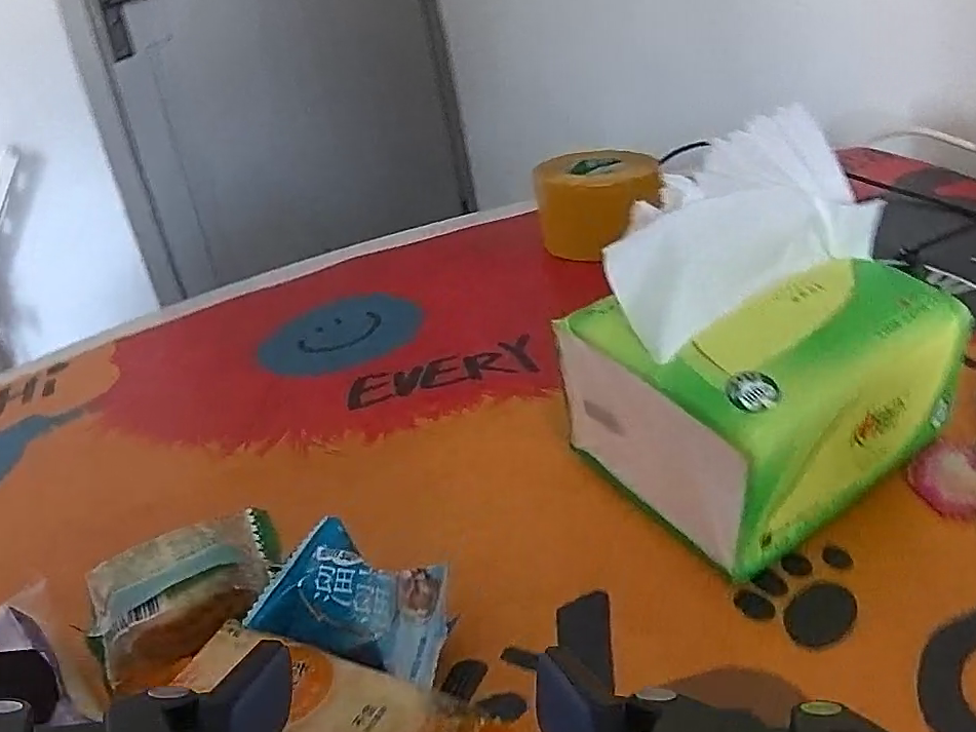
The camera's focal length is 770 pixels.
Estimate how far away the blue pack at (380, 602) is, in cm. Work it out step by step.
True size ≈ 5.4 cm
Edges: (280, 569), (448, 625)
Size in pixels = sqrt((448 - 280)^2 + (625 - 569)^2) = 177 px
Depth = focal length * true size / size in pixels = 770 * 5.4 / 177 = 23.5 cm
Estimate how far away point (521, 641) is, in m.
0.230
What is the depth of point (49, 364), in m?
0.494
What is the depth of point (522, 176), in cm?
155.9
